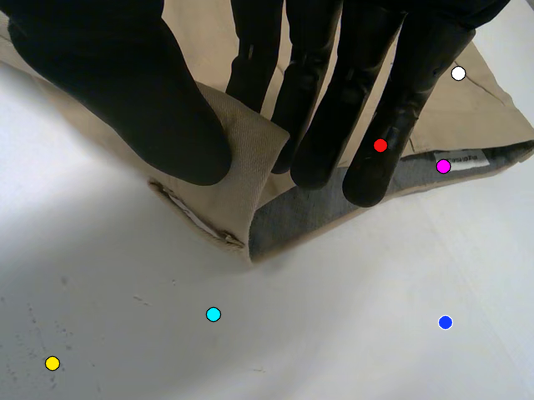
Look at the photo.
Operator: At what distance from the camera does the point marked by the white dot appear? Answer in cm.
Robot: 33.8
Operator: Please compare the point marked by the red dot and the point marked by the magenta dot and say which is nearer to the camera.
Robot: point marked by the red dot
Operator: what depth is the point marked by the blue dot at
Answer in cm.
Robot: 21.5
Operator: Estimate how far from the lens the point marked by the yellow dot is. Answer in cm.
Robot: 12.9
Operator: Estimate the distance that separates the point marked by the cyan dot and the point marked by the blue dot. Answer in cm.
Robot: 15.7
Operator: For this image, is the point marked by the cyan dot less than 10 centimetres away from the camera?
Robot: No
